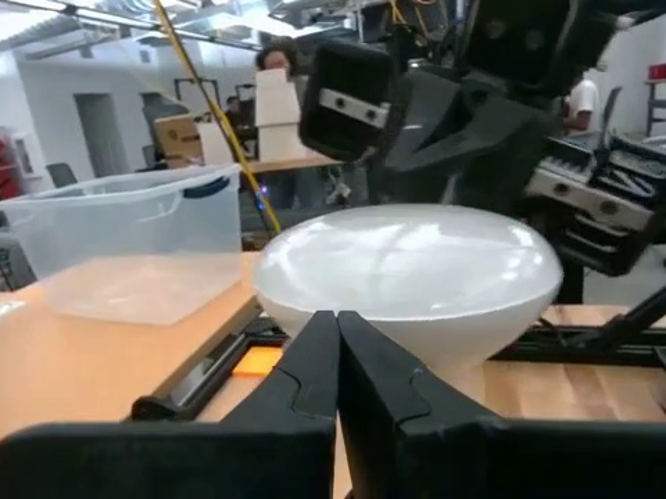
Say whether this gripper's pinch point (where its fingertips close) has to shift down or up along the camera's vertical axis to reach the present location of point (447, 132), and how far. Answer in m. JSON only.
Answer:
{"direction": "up", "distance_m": 0.073}

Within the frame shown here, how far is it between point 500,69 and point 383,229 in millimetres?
143

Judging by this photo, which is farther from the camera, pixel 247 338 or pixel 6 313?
pixel 6 313

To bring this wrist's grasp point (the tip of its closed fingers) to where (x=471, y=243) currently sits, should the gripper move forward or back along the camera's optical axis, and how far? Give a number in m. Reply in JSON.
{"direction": "forward", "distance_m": 0.037}

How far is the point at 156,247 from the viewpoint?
2.400 feet

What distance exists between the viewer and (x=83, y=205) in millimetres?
740

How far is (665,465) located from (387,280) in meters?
0.094

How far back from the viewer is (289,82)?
7.260ft

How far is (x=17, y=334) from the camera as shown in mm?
825

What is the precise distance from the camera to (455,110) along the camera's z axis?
216 mm

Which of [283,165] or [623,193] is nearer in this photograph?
[623,193]

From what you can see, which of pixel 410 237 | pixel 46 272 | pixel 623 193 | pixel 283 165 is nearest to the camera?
pixel 410 237

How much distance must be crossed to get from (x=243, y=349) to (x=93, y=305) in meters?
0.381

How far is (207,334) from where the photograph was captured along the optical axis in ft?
2.392

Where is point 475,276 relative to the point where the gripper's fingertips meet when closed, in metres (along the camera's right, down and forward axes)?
(0.038, -0.012, 0.022)

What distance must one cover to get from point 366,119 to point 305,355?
20.6 centimetres

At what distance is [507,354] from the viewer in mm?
599

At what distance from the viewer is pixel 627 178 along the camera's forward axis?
0.218m

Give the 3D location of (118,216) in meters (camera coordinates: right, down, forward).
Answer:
(-0.359, -0.054, 0.725)

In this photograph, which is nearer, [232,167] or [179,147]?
[232,167]

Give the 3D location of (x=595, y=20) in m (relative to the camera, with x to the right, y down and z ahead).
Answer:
(0.124, -0.109, 0.221)

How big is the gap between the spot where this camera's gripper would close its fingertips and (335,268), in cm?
3.1

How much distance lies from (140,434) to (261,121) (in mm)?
2334

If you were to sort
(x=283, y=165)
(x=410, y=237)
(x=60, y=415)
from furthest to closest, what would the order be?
(x=283, y=165)
(x=60, y=415)
(x=410, y=237)

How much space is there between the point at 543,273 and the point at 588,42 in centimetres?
15.6

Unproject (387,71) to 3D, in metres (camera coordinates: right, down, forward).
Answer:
(0.030, -0.100, 0.254)

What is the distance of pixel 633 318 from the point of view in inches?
21.68
